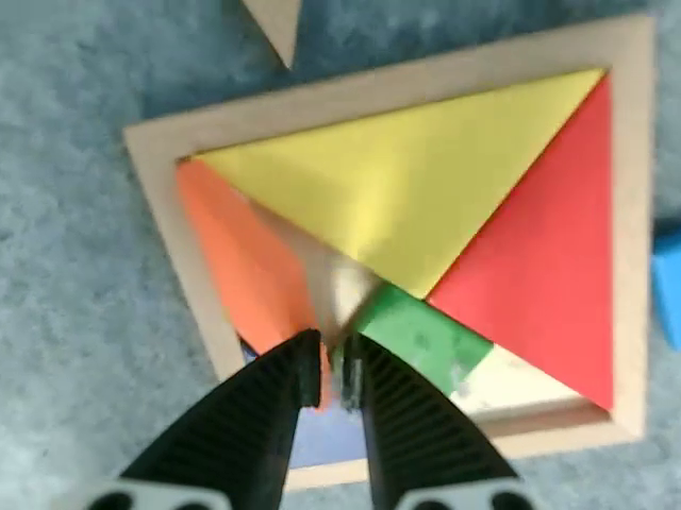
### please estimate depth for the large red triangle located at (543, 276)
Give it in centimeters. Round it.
about 12 cm

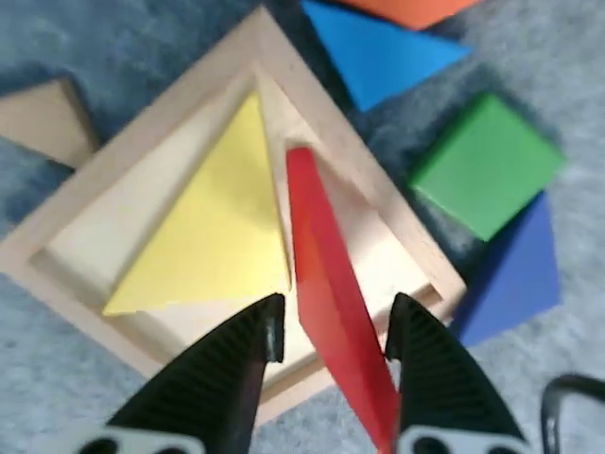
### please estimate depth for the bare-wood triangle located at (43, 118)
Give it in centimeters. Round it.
about 13 cm

